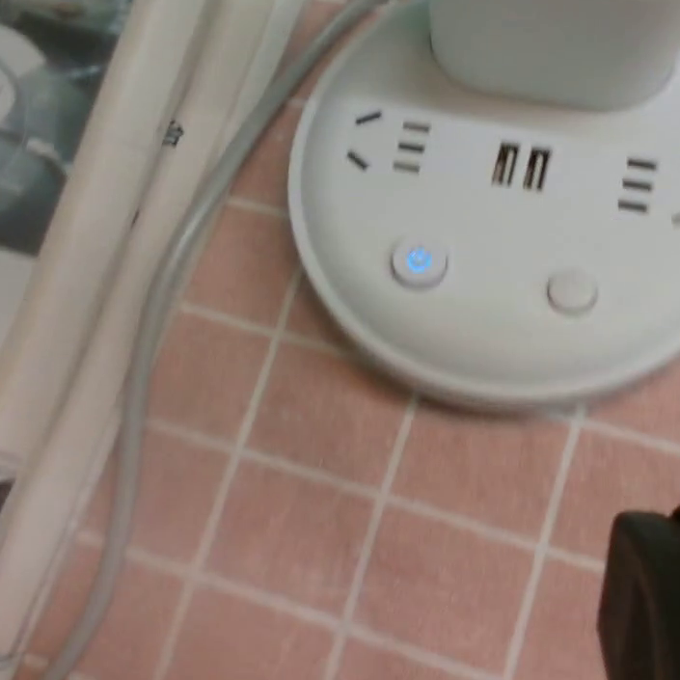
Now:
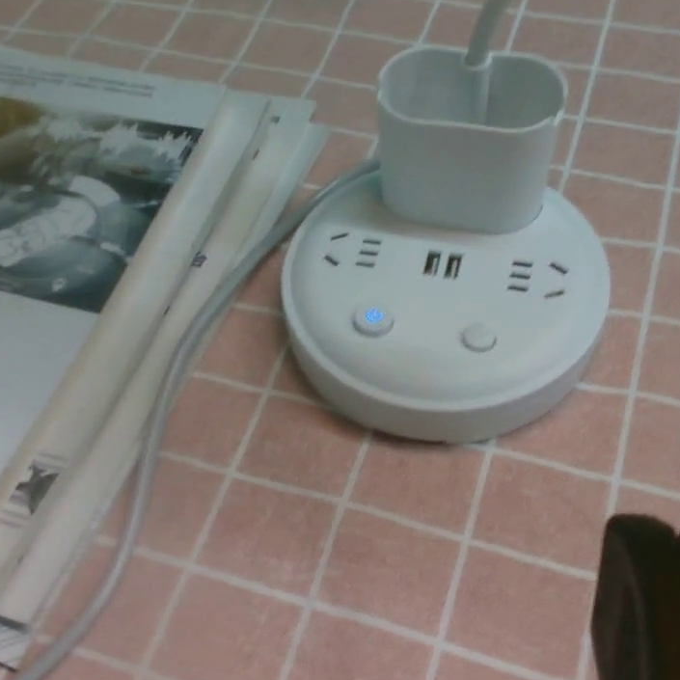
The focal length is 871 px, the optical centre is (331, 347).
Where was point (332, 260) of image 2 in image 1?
[358, 161]
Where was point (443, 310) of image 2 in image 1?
[520, 245]
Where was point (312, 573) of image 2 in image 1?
[347, 588]
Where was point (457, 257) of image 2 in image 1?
[543, 152]
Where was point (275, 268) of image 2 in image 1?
[281, 146]
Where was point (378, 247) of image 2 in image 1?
[425, 137]
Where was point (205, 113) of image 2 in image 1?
out of view
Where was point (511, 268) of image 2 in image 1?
[624, 171]
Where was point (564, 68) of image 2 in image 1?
out of view
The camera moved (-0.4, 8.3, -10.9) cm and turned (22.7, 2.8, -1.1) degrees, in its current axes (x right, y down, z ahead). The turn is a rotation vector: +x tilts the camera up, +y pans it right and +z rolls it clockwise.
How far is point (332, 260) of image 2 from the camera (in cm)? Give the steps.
Match in image 1: (358, 161)
Lens distortion: small
Corrected for the turn = (358, 161) rotated by (-22.7, -2.8, 1.1) degrees = (315, 511)
Disparity in y = 511 − 260 = 251 px
Pixels from centre = 511 − 347 = 164 px
Depth = (focal length × move down − pixels from centre × move ahead) / disparity = (871 × 8.3 − 164 × (-10.9)) / 251 = (7229.3 − (-1787.6)) / 251 = 9016.9 / 251 = 35.9 cm
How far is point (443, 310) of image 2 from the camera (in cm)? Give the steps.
Match in image 1: (520, 245)
Lens distortion: small
Corrected for the turn = (520, 245) rotated by (-22.7, -2.8, 1.1) degrees = (480, 600)
Disparity in y = 600 − 310 = 290 px
Pixels from centre = 600 − 347 = 253 px
Depth = (focal length × move down − pixels from centre × move ahead) / disparity = (871 × 8.3 − 253 × (-10.9)) / 290 = (7229.3 − (-2757.7)) / 290 = 9987 / 290 = 34.4 cm
